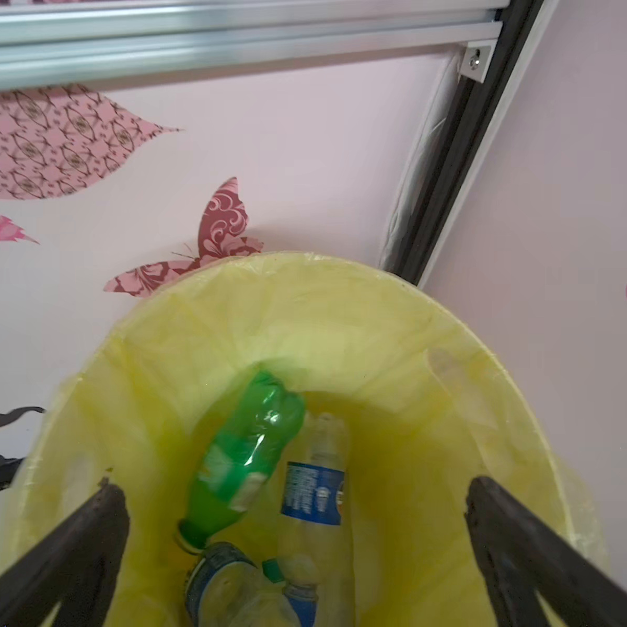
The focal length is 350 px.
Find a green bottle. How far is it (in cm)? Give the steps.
Position in the image: (243, 451)
Edges: (209, 445), (265, 482)
Apparent size = sqrt((265 - 209)^2 + (482 - 445)^2) = 67 px
Physical size: about 5.4 cm
Depth = focal length * physical size / apparent size = 350 * 5.4 / 67 = 28.2 cm
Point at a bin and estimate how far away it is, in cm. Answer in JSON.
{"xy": [406, 336], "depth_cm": 27.3}
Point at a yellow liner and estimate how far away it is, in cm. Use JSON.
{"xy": [487, 380], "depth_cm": 21.9}
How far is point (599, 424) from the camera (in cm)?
31.0
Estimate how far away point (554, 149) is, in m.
0.294
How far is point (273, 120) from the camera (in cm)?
30.8
